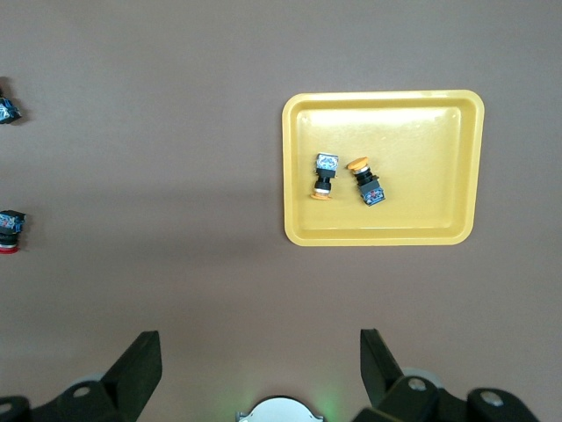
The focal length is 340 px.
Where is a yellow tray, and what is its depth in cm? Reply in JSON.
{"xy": [418, 136], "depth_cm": 59.6}
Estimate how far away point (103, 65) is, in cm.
58.9
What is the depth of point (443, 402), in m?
0.101
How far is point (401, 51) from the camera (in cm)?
56.4
